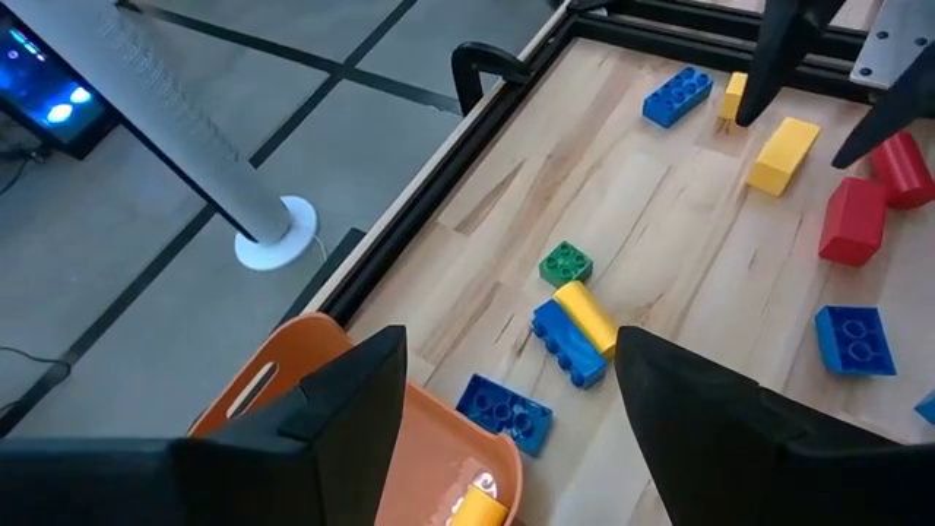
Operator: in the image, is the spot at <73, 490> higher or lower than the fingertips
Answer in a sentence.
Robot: The spot at <73, 490> is lower in the image.
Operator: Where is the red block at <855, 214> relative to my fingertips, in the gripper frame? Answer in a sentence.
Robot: The gripper should go 11.0in right, 1.1in down and 9.9in forward.
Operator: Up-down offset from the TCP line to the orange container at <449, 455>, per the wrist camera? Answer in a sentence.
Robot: Moving 7.6in down aligns it.
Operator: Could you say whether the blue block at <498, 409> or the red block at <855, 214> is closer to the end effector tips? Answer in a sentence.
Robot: The closer one is the blue block.
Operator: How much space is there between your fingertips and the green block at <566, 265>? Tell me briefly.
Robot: About 11.4in from the green block at <566, 265>.
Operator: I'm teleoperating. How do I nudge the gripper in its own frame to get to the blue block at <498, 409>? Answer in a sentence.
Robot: You'd move 0.3in right, 6.3in down and 7.5in forward.
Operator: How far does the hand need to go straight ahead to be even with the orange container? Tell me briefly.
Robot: Around 7.2in to go.
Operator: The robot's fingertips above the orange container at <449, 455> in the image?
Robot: Yes.
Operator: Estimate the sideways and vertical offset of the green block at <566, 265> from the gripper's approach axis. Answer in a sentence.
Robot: Move the gripper 2.6in right and 3.0in down.
